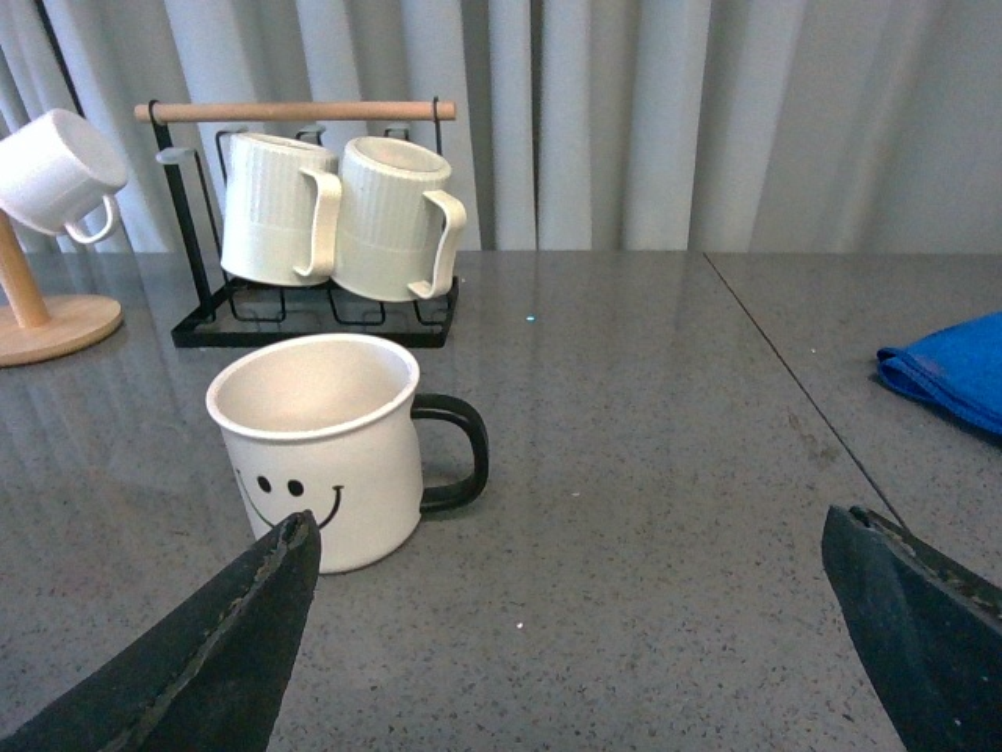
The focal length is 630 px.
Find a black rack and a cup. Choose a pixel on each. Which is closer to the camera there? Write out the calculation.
Black rack: at (238, 314), depth ≈ 57.9 cm
Cup: at (318, 411), depth ≈ 34.8 cm
Compare the depths: 34.8 < 57.9
Closer to the camera: cup
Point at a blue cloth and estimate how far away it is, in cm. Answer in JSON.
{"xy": [951, 368], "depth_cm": 41.7}
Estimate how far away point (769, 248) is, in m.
0.749
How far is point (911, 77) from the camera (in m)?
0.660
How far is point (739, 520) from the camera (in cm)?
33.0
